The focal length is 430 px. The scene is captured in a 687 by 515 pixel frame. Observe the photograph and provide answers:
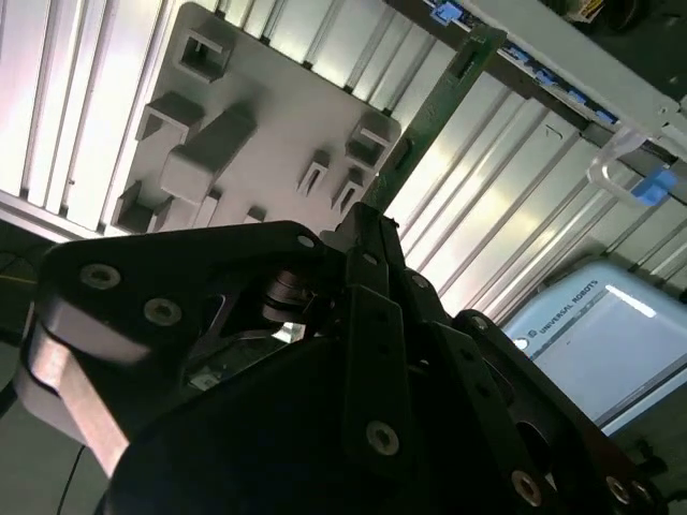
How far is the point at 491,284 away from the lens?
47.2 centimetres

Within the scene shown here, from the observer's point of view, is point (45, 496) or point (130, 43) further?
point (45, 496)

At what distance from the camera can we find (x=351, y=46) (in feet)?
1.148

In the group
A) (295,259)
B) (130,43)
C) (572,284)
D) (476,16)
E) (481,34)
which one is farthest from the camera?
(572,284)

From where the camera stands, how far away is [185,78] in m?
0.360

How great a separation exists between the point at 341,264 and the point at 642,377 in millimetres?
550

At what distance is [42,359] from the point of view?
0.244ft

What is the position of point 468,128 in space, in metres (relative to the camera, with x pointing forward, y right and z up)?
(0.382, 0.114, 0.114)

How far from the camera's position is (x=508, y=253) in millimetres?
450

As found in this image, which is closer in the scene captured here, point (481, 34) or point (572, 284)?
point (481, 34)

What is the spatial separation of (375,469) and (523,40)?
20.0 centimetres

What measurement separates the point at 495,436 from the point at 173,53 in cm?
38.0

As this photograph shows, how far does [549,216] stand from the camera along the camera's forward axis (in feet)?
1.396

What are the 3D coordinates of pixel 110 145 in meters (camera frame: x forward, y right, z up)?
(0.403, -0.221, 0.104)

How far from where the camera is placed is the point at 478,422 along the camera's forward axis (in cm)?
7.6

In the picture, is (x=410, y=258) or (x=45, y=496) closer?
(x=410, y=258)

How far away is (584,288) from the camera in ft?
1.404

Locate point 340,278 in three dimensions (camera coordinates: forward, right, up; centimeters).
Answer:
(12.0, 0.0, -0.7)

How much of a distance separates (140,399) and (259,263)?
0.041 meters

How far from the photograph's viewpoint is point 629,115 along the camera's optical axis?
20.8cm

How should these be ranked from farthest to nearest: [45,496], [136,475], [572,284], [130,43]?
[45,496] → [572,284] → [130,43] → [136,475]

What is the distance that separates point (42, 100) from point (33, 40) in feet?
0.165

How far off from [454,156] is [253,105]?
188mm
